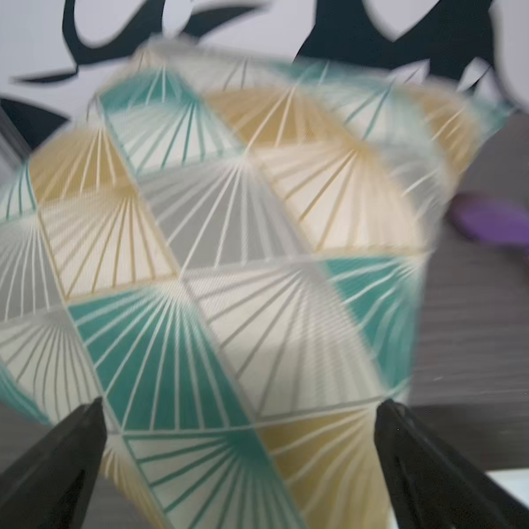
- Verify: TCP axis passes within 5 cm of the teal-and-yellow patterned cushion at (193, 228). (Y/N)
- Y
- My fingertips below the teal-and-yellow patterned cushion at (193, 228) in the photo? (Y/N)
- Y
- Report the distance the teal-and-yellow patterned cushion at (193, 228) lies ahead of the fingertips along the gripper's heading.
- 3.0 in
